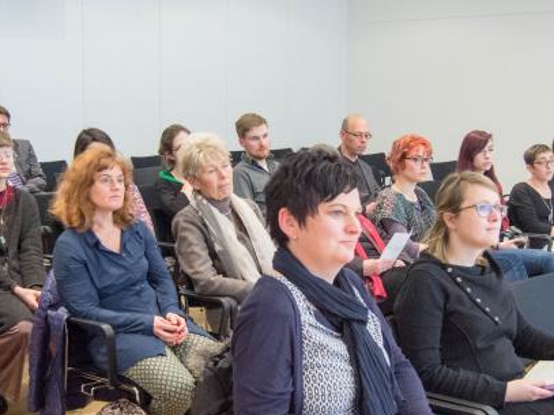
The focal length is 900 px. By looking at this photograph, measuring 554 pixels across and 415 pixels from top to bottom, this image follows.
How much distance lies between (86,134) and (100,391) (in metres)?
2.59

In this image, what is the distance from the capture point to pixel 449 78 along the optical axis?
9.93m

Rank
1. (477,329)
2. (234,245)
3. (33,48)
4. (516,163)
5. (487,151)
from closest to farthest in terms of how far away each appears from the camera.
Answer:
(477,329) < (234,245) < (487,151) < (33,48) < (516,163)

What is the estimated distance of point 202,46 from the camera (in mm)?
9144

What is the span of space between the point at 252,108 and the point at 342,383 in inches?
308

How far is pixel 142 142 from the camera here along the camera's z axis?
8707 mm

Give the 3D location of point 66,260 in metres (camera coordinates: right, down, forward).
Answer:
(-0.77, 0.19, 3.27)

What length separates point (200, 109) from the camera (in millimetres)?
9173

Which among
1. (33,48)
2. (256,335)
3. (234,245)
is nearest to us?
(256,335)

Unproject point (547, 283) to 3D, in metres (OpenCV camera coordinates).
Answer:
(0.97, 0.27, 3.23)

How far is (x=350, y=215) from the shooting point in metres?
2.06

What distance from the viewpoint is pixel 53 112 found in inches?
315

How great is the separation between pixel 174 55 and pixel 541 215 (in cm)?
454

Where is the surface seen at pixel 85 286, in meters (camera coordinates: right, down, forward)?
(-0.71, 0.29, 3.28)

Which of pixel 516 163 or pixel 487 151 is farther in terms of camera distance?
pixel 516 163

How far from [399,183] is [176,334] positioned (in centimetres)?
172

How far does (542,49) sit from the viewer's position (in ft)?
29.9

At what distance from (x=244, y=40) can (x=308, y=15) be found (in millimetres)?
1092

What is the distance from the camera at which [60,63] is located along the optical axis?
8.03 m

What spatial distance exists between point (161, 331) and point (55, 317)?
39cm

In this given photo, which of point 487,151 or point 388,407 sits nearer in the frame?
point 388,407

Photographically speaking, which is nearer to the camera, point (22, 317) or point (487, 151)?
point (22, 317)

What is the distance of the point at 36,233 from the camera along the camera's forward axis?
4.23 meters
